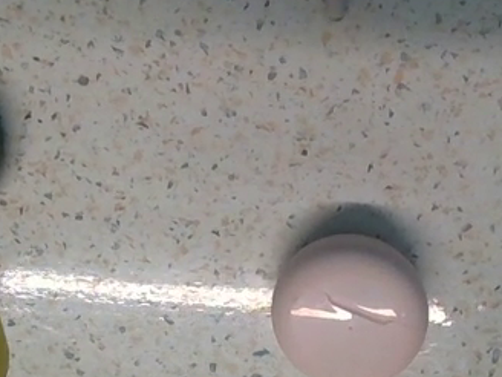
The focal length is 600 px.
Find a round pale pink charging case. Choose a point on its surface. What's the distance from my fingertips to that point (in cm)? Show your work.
Where the fingertips would meet: pixel (295, 331), depth ≈ 9.3 cm
Round pale pink charging case: pixel (348, 302), depth ≈ 18.2 cm
Ahead = object depth - fingertip depth = 18.2 - 9.3 = 8.9 cm
Right of the fingertips ≈ 1.7 cm
Down from the fingertips ≈ 2.4 cm
Total distance = √(ahead² + right² + down²) = √(8.9² + 1.7² + 2.4²) = 9.4 cm
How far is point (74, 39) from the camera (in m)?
0.196
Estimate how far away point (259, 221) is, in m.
0.200
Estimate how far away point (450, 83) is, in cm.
19.1
